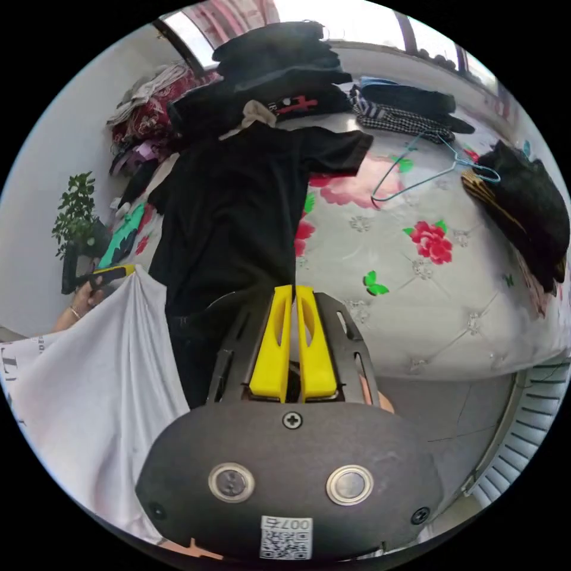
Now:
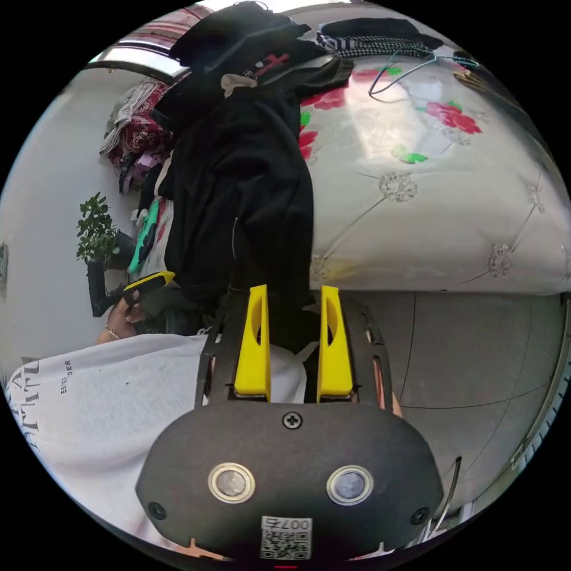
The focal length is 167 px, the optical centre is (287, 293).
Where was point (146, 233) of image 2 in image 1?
[125, 235]
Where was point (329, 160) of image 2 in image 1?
[315, 268]
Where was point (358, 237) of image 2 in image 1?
hidden
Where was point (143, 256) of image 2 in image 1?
[117, 259]
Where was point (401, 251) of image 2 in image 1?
hidden
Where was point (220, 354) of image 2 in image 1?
on the gripper
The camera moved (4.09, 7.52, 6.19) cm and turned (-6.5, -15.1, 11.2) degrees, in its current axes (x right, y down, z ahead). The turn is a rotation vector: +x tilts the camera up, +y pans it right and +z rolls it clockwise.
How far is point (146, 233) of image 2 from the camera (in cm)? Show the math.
In image 1: (125, 235)
Lens distortion: too large to triangulate
Depth ≈ 50.7 cm
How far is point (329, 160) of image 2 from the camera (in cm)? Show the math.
In image 1: (315, 268)
Lens distortion: too large to triangulate
Depth ≈ 15.1 cm
